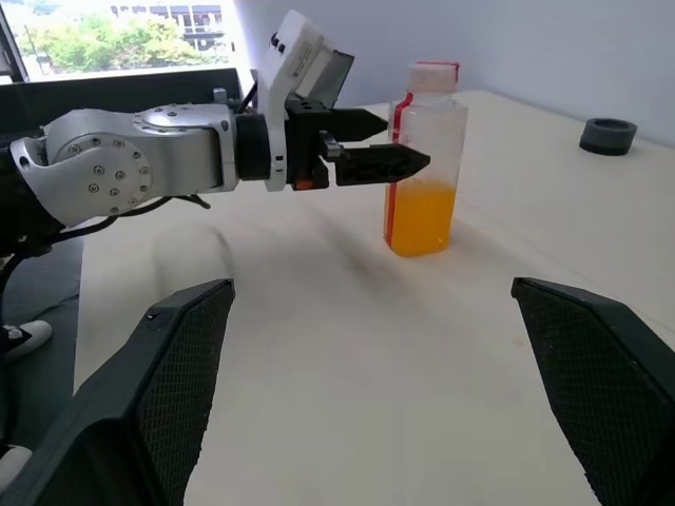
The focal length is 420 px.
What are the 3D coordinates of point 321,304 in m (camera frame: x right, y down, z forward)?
(-0.007, 0.039, 0.321)

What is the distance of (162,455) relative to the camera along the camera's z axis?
6.4 centimetres

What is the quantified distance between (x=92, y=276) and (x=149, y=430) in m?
0.35

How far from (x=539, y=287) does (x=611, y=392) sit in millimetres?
30

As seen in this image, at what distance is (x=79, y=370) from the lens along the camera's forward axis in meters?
0.27

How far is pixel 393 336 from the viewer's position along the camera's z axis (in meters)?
0.29

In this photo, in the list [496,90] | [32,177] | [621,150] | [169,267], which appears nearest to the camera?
[32,177]

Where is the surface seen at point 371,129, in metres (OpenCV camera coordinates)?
(0.032, -0.098, 0.330)

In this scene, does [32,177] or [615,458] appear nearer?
[615,458]

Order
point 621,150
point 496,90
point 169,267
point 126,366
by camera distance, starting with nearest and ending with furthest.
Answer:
point 126,366, point 169,267, point 621,150, point 496,90

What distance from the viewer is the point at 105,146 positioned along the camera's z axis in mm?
250

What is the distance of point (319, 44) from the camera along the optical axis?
0.26 meters

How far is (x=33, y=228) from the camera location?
26.2 cm

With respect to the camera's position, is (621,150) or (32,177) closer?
(32,177)

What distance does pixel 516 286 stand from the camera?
0.10 meters

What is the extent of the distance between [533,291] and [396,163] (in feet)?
0.71

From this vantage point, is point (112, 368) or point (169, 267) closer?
point (112, 368)

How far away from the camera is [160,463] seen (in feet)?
0.21

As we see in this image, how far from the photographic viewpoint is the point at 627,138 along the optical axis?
0.55 metres

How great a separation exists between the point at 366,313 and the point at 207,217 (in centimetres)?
21.4

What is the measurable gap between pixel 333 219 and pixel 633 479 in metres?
0.38

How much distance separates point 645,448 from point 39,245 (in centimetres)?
32.1

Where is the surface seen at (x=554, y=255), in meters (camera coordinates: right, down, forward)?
(0.199, 0.002, 0.371)
